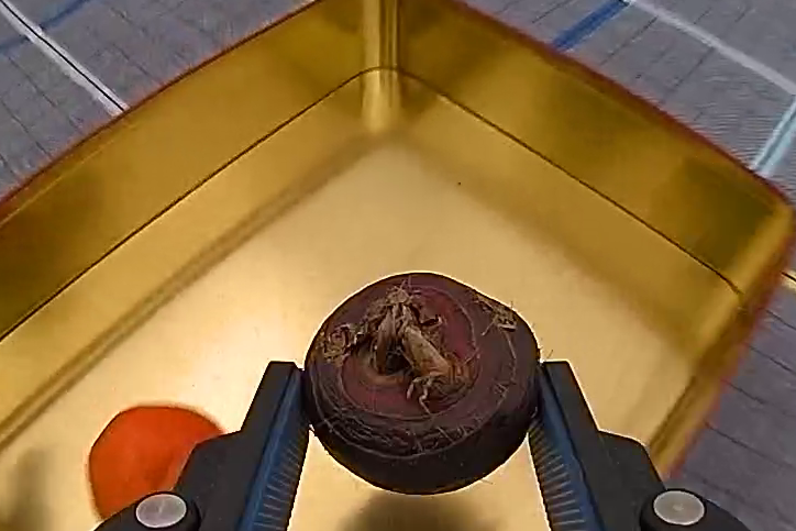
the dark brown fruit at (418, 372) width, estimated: 3.9 centimetres
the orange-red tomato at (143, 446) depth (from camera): 14.3 centimetres
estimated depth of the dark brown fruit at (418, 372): 10.7 centimetres
